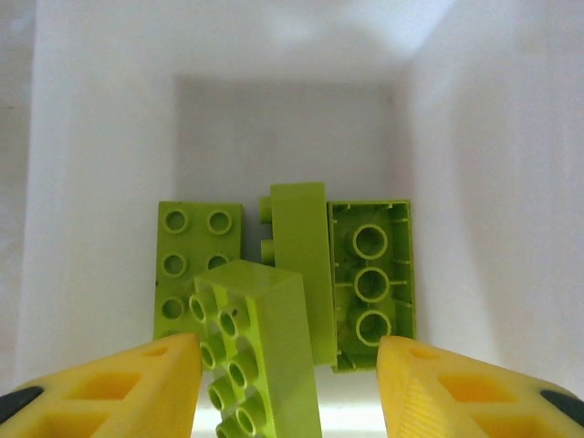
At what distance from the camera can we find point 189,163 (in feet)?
0.518

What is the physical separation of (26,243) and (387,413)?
0.157 metres

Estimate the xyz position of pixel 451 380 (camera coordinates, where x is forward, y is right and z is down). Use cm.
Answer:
(7.0, 3.3, 3.1)

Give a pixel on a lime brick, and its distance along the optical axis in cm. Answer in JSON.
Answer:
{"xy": [260, 351], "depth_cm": 9.6}

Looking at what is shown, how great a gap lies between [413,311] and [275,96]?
0.107m

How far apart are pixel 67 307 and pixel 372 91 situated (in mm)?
162

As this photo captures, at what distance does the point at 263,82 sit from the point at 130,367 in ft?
0.425

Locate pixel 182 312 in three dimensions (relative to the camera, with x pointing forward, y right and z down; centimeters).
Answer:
(13.4, -3.9, 3.4)

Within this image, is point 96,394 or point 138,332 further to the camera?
point 138,332

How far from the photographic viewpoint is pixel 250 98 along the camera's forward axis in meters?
0.160

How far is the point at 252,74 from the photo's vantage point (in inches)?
6.34

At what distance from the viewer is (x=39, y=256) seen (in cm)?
15.3

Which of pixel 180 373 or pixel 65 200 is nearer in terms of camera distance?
pixel 180 373

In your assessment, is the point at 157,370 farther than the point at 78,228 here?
No

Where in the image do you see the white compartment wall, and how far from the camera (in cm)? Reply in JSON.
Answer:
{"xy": [91, 182], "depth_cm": 15.6}

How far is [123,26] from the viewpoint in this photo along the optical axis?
161 mm

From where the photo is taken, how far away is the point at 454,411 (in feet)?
0.190

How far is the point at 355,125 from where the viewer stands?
6.27 inches

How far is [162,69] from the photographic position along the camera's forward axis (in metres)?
0.160
